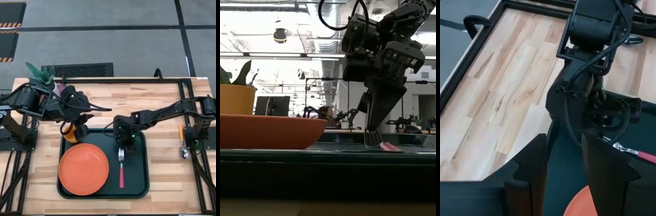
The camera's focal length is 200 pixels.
How far do the fingertips need to slide left or right to match up with the cup at (579,200) (centimeters)? Answer: right by 5.9 centimetres
Moving forward 9 centimetres along where it's aimed, does the hand stay short of the cup at (579,200)? Answer yes or no. Answer: yes
Quick one: in the hand's frame, is the cup at (579,200) up or down from the tool line, and how far (centimeters)? Answer: down by 26.4 centimetres
